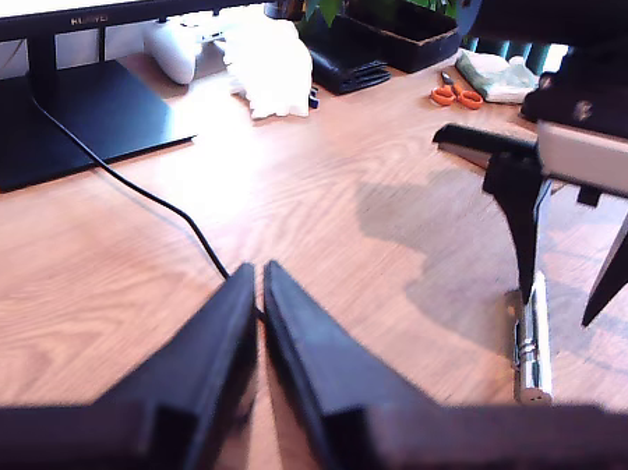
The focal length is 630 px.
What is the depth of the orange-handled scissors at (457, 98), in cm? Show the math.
True span ~ 4.5 cm
Edges: (440, 87), (474, 109)
Span in the image = sqrt((474 - 440)**2 + (109 - 87)**2) = 40 px
Distance from the camera = focal length * true span / span in the image = 630 * 4.5 / 40 = 70.9 cm
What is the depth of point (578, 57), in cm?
31.9
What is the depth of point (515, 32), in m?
0.31
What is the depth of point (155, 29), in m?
0.71
